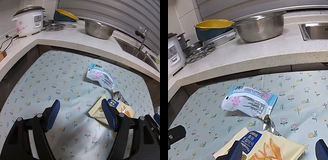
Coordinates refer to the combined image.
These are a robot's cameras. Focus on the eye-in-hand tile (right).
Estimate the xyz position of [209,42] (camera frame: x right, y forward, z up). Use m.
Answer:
(-0.259, 0.841, 0.251)

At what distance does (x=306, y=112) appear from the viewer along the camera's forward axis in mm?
268

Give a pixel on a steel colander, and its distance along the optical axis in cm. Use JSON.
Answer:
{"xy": [260, 27], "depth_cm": 56.9}

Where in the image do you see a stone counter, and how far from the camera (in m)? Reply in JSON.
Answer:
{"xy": [278, 54], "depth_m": 0.419}

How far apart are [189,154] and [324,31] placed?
0.929 meters

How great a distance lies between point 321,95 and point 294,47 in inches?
8.34

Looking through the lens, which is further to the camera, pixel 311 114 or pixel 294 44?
pixel 294 44

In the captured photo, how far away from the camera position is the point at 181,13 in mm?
1006

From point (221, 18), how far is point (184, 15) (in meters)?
0.365

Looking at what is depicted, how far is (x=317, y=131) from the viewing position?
218mm

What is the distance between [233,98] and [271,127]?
0.391 ft

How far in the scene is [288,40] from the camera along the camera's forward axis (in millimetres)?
526

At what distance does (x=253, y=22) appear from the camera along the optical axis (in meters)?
0.559

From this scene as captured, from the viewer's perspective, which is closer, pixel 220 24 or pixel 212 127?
pixel 212 127

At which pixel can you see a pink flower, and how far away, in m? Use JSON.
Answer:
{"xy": [235, 101], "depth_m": 0.320}

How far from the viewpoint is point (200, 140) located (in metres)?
0.312

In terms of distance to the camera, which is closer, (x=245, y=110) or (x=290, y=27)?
(x=245, y=110)

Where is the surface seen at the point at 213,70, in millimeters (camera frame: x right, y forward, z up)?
(-135, 512, 42)

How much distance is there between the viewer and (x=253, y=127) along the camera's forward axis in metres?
0.288

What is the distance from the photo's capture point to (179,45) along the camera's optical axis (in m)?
0.710
